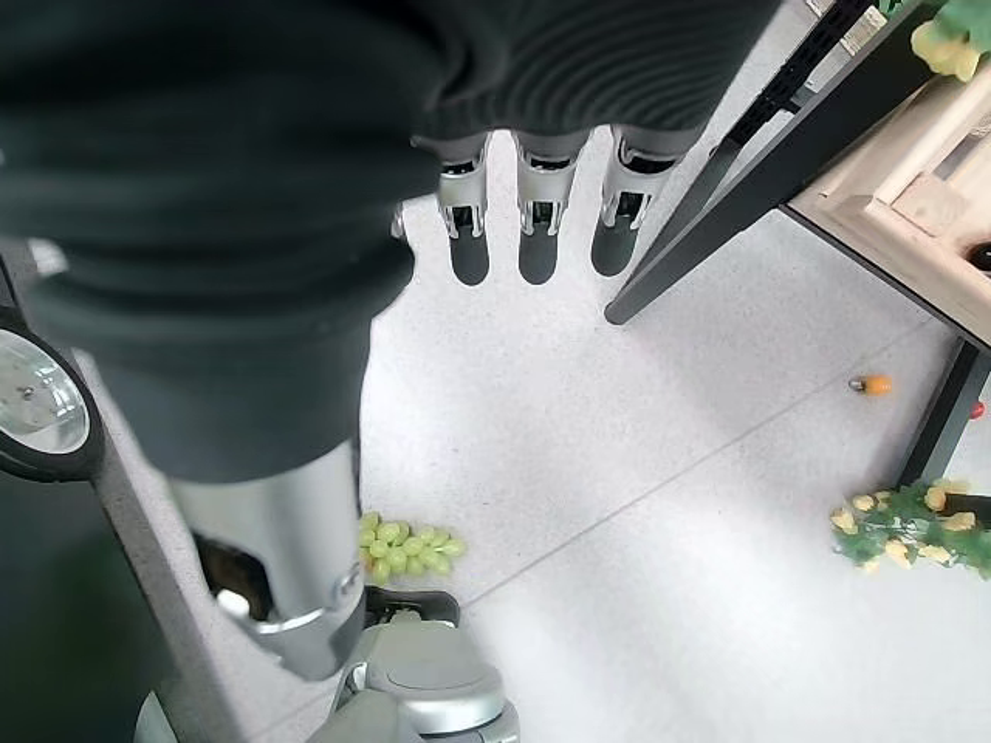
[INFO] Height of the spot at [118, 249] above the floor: 59cm
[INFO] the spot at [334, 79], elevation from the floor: 59cm
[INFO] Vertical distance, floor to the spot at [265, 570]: 55cm
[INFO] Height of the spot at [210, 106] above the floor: 60cm
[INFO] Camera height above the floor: 63cm
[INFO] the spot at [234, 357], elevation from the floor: 58cm
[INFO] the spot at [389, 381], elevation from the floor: 0cm
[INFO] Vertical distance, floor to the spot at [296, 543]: 56cm
